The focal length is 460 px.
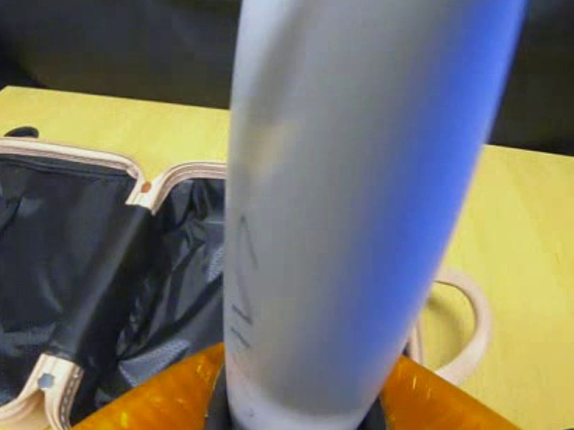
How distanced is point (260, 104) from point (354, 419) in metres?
0.083

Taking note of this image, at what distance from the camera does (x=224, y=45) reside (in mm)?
527

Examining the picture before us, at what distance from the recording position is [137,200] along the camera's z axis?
1.184 feet

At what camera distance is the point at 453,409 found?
0.324 ft

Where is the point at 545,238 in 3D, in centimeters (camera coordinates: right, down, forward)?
(29.2, 3.8, 44.9)

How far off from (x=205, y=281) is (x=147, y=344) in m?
0.085

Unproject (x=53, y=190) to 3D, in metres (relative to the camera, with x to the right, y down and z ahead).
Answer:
(-0.220, -0.020, 0.381)

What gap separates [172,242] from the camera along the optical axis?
0.384 m

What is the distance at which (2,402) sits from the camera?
21.4 centimetres

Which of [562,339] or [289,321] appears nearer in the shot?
[289,321]

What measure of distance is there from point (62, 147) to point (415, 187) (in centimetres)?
42.2

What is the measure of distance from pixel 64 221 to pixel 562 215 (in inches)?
21.43

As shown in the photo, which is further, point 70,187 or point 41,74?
point 41,74

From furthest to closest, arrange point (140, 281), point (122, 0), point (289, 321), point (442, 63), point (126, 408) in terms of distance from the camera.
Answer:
point (122, 0), point (140, 281), point (126, 408), point (289, 321), point (442, 63)

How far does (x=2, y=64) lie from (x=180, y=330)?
1.938ft

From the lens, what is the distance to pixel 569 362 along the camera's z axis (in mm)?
326

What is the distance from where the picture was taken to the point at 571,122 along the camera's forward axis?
53.2 centimetres

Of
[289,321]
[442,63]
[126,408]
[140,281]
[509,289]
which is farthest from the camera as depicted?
[509,289]

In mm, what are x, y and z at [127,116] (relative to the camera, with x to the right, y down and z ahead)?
(-222, -149, 576)

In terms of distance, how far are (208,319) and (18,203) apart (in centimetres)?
21.4

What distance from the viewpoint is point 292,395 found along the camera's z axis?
3.28 inches

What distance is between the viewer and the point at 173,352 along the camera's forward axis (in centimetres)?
30.4

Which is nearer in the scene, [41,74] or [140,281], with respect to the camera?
[140,281]
